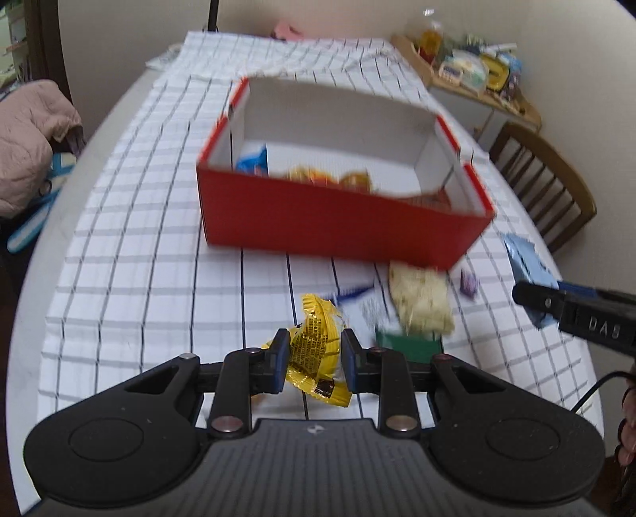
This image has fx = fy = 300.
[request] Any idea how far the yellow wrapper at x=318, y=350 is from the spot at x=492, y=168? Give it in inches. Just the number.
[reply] 24
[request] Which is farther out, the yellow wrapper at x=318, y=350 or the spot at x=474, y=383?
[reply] yellow wrapper at x=318, y=350
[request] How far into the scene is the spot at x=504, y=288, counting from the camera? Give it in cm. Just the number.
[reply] 35
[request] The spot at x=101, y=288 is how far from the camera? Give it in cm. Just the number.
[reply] 25
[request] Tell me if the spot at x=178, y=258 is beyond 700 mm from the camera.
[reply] no
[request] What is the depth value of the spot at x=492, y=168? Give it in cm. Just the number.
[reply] 53
